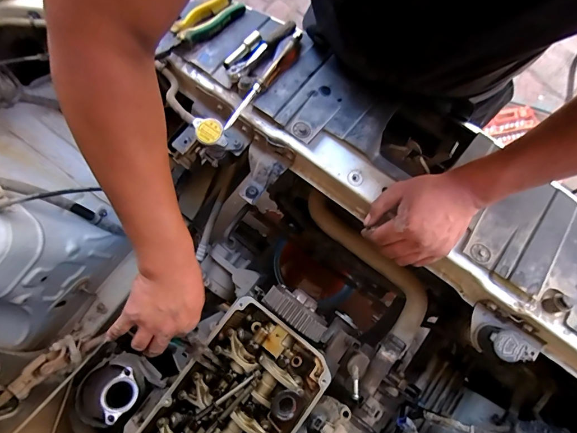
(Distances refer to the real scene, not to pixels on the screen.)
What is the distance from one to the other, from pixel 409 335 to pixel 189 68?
55.2cm

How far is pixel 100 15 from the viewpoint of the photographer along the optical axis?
0.255 m

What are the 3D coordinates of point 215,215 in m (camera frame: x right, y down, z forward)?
(-0.173, -0.002, 0.783)

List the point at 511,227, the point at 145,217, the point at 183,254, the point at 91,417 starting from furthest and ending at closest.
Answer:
1. the point at 91,417
2. the point at 511,227
3. the point at 183,254
4. the point at 145,217

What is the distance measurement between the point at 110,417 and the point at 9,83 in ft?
2.229

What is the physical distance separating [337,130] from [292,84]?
0.340ft

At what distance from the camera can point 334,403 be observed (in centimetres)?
54.2

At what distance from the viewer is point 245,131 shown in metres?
0.521

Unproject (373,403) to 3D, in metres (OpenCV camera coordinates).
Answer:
(0.161, 0.353, 0.625)

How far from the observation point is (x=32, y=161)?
2.129 ft

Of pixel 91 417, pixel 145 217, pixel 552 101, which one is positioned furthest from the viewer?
pixel 552 101

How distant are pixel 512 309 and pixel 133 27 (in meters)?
0.534

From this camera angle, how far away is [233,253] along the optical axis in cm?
79.6

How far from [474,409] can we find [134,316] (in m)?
0.681

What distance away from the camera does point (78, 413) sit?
74.0 cm

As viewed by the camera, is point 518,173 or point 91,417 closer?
point 518,173

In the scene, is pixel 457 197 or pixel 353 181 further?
pixel 353 181

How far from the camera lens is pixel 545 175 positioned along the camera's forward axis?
1.222 feet

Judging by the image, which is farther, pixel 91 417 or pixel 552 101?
pixel 552 101

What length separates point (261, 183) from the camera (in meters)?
0.541

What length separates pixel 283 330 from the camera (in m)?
0.523

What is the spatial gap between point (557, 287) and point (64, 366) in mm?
857

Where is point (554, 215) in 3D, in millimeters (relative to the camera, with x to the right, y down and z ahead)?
(371, -2, 466)
